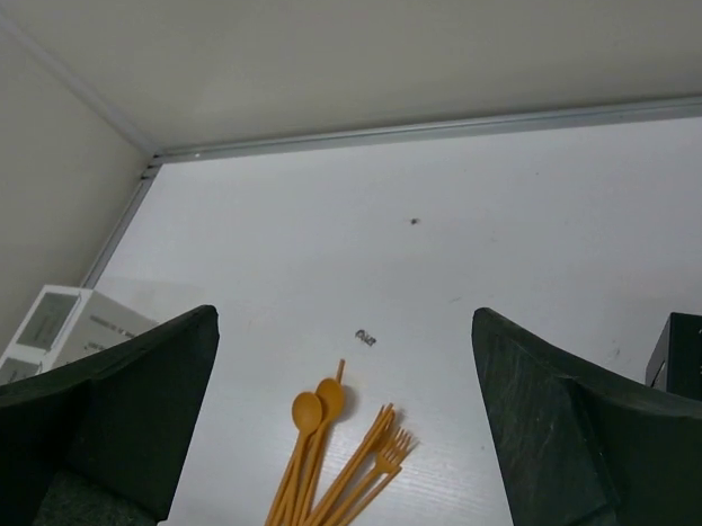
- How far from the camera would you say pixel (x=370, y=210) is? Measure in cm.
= 62.3
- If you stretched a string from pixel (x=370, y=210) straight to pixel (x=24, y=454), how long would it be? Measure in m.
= 0.571
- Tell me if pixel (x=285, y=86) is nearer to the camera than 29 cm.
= no
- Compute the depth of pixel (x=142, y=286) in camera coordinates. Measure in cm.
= 73.7
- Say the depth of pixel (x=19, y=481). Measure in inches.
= 2.6
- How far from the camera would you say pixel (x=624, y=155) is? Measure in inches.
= 20.0
